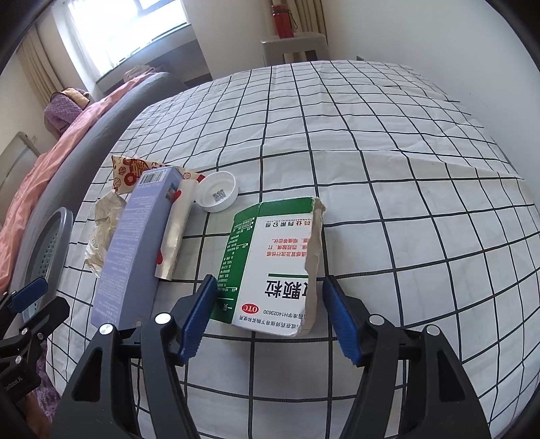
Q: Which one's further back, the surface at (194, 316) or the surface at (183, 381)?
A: surface at (183, 381)
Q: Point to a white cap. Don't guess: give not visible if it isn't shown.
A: (218, 194)
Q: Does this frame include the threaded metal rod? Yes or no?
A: no
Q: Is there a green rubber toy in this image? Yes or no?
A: no
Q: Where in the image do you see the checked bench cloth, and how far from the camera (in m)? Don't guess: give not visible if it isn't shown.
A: (388, 169), 0.159 m
